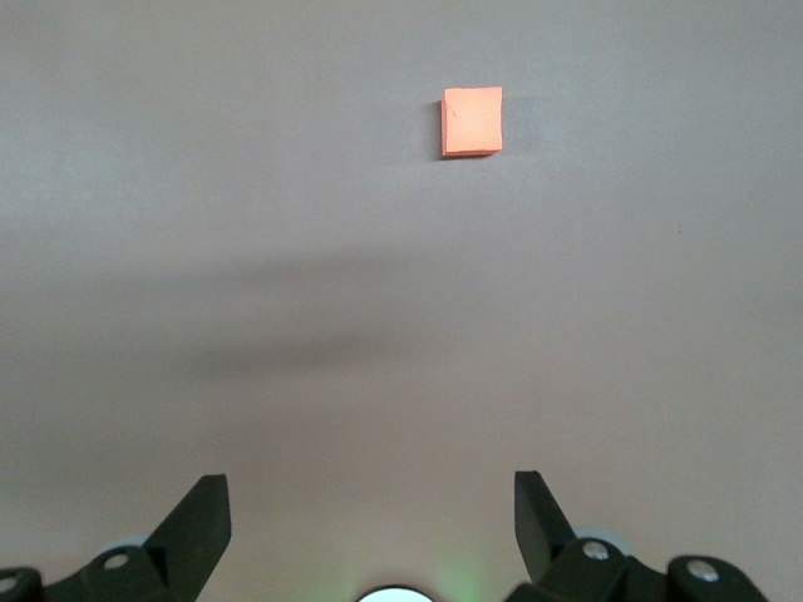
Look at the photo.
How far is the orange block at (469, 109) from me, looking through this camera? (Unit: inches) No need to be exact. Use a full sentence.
The distance from the camera to the orange block at (469, 109) is 20 inches.
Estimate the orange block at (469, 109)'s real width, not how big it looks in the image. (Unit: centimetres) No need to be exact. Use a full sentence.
In reality, the orange block at (469, 109) is 6 centimetres wide.
